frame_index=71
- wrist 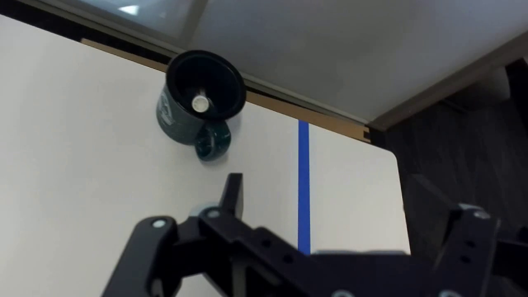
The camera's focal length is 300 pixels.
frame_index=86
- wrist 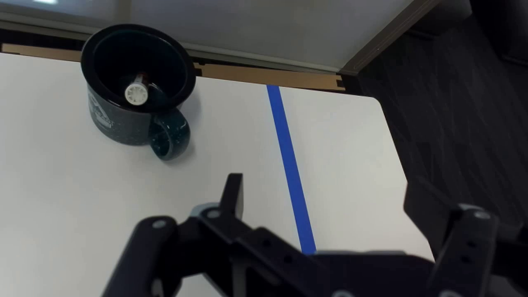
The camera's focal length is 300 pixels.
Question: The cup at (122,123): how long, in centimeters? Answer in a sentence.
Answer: In real life, the cup at (122,123) is about 13.0 centimetres long.

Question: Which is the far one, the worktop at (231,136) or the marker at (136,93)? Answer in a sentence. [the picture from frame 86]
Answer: Comparing the marker at (136,93) and the worktop at (231,136), the more distant object is the worktop.

